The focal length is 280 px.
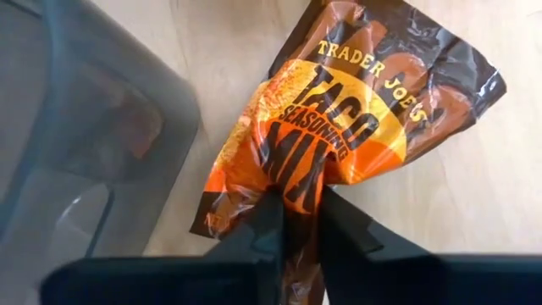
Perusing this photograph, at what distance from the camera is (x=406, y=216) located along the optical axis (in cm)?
11.1

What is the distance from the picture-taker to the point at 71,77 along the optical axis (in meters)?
0.124

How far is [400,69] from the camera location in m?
0.096

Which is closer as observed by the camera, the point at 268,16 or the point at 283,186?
the point at 283,186

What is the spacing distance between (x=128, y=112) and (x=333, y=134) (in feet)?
0.295

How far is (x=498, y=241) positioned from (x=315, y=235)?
0.257 feet

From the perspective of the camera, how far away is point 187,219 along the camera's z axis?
12.0 cm

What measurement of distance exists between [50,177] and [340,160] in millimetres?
131

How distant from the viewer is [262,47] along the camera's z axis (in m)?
0.115

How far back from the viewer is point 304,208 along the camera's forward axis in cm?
9.0

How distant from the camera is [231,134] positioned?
0.344 feet

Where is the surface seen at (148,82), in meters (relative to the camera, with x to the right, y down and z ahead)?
(-0.054, -0.031, 0.121)

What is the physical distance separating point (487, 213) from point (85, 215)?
17.3cm

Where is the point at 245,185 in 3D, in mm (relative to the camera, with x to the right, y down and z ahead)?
(-9, 12, 102)

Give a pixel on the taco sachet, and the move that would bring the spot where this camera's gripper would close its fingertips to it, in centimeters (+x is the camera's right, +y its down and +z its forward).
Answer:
(340,127), offset (1.4, -2.7, -1.4)

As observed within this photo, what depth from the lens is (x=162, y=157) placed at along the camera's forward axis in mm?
121

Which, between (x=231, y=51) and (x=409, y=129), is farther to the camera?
(x=231, y=51)
